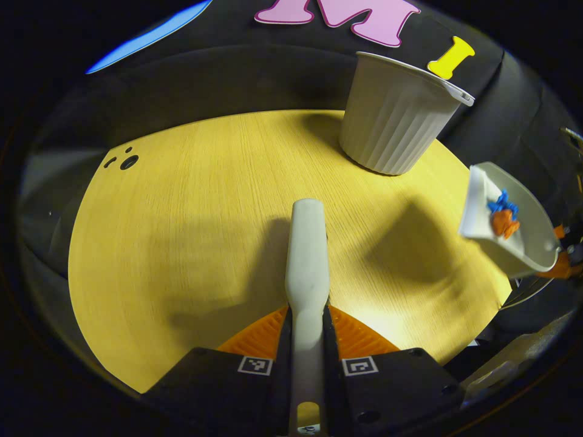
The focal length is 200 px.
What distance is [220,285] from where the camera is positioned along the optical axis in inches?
7.74

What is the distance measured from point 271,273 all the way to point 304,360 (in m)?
0.136

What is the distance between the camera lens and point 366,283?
21.0 centimetres

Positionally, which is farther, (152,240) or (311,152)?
(311,152)

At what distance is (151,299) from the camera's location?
0.564 ft

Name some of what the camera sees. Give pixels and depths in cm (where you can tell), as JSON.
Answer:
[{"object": "dustpan", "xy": [524, 243]}, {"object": "small grey broom", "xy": [307, 255], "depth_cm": 13.8}, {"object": "bin", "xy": [396, 118], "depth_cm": 21.7}, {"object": "round wooden table", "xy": [189, 212], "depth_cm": 24.7}]

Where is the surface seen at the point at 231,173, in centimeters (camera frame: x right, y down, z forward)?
(-9.8, -8.1, 29.5)

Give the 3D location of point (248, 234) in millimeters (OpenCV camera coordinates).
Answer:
(-54, 23, 237)

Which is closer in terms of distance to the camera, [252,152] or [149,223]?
[149,223]

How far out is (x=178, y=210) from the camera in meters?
0.247

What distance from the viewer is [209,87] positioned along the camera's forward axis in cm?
29.7

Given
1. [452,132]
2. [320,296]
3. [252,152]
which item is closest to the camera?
[320,296]

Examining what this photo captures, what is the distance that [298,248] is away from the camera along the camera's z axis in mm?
144

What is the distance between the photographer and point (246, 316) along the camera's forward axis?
0.590 feet

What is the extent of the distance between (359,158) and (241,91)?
31.2 cm

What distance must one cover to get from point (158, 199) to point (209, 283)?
17.6 cm

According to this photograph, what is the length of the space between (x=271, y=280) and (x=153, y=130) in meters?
0.489

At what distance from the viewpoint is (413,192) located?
0.311 m
